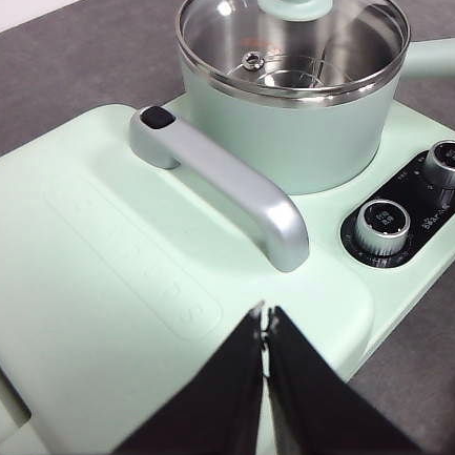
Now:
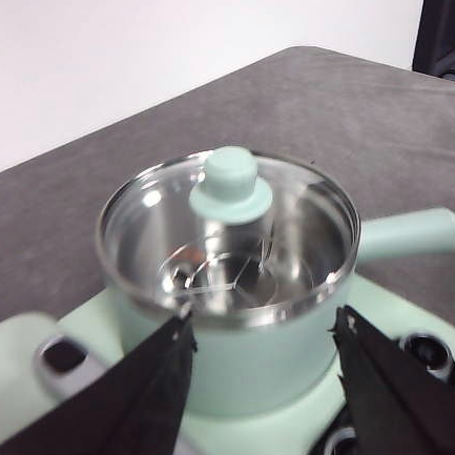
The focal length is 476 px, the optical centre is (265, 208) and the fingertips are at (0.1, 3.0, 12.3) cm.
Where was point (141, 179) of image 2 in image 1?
out of view
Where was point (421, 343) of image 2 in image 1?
[450, 148]
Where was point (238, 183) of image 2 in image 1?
out of view
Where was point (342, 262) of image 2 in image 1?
[388, 63]
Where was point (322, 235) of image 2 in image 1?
[370, 57]
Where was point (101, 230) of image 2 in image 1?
[181, 26]
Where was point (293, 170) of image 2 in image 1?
out of view
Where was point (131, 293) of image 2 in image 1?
[211, 72]
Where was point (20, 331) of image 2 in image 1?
[110, 113]
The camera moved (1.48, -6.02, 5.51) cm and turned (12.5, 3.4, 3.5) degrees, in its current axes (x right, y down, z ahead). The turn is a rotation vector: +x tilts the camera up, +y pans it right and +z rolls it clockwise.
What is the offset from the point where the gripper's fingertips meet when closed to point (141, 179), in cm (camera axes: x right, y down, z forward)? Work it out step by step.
Same point in image 1: out of view, so can't triangulate
Estimated depth ≈ 32.1 cm
Right of the camera = (x - centre x) * depth / focal length = (141 - 265) * 32.1 / 476 = -8.4 cm
Down from the camera = (y - centre y) * depth / focal length = (179 - 208) * 32.1 / 476 = -2.0 cm
From the fingertips = (right, down, depth) - fingertips = (-8.4, -2.0, 32.1) - (0.1, 3.0, 12.3) = (-8.5, -5.0, 19.8) cm
Would closing now pinch that exact spot? no
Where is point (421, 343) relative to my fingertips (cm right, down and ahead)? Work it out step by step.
Same point in image 1: (450, 148)
Lens distortion: small
Corrected for the turn = (450, 148) rotated by (-12.5, -3.4, -3.5) degrees = (416, 242)
Shift in y = 242 - 343 = -101 px
Pixels from centre = 242 - 208 = 34 px
Depth = (focal length * move down - pixels from centre * move ahead) / shift = (476 * (-6.02) - 34 * 5.51) / (-101) = (-2865.52 - 187.34) / (-101) = -3052.86 / (-101) = 30.2 cm
Right of the camera = (x - centre x) * depth / focal length = (421 - 265) * 30.2 / 476 = 9.9 cm
Down from the camera = (y - centre y) * depth / focal length = (343 - 208) * 30.2 / 476 = 8.6 cm
From the fingertips = (right, down, depth) - fingertips = (9.9, 8.6, 30.2) - (0.1, 3.0, 12.3) = (9.8, 5.6, 17.9) cm
Would closing now pinch that exact spot? no
